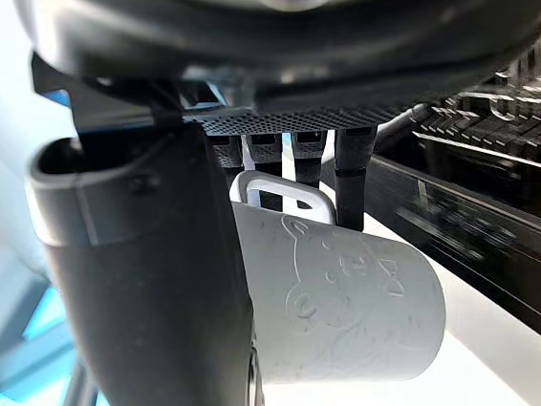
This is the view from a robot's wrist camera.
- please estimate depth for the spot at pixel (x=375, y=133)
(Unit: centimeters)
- 11cm
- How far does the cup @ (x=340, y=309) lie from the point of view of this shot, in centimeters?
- 9cm
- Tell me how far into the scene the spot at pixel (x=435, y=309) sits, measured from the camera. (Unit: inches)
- 4in
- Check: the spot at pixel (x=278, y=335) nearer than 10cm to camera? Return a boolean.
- true
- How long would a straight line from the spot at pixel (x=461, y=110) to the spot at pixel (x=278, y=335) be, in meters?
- 0.55m
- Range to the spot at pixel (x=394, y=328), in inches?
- 4in
